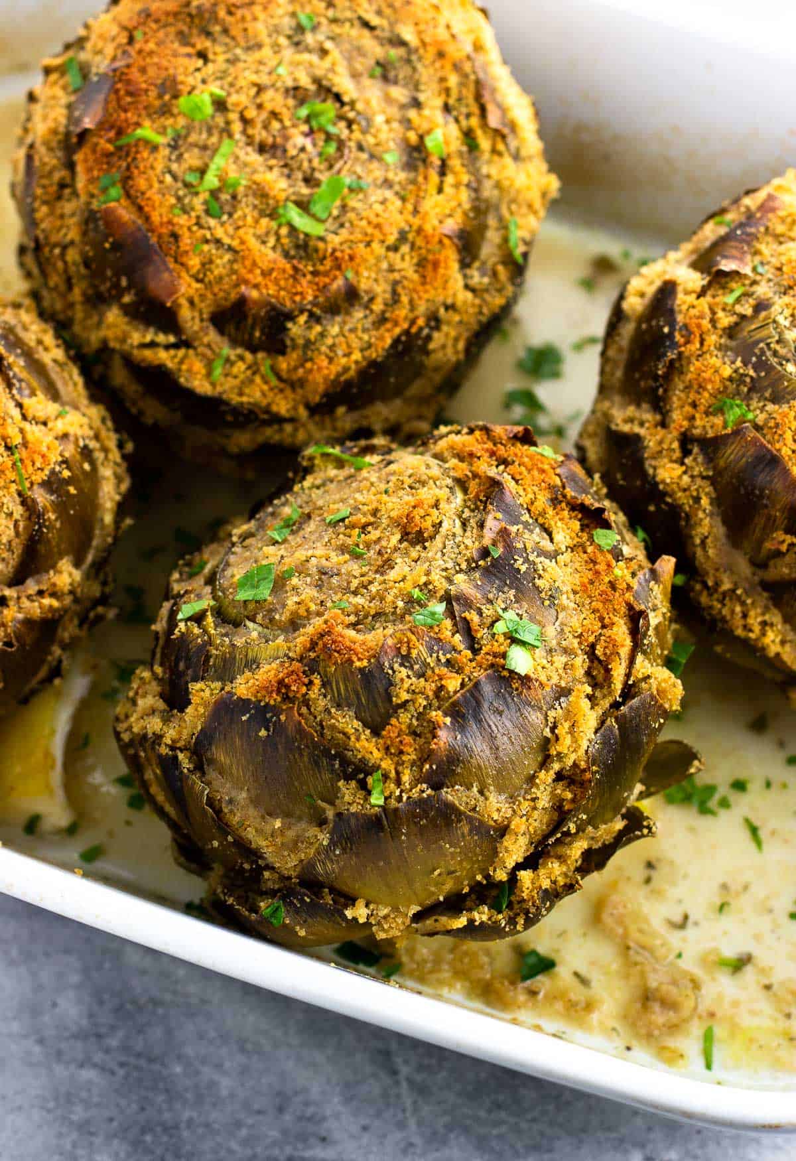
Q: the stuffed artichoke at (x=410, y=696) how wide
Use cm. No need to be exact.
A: About 10 centimetres
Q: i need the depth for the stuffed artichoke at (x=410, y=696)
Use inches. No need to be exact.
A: About 13 inches
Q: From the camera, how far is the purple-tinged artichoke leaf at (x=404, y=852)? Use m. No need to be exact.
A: About 0.33 metres
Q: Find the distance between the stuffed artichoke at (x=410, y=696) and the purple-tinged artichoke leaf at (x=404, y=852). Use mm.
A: About 27 millimetres
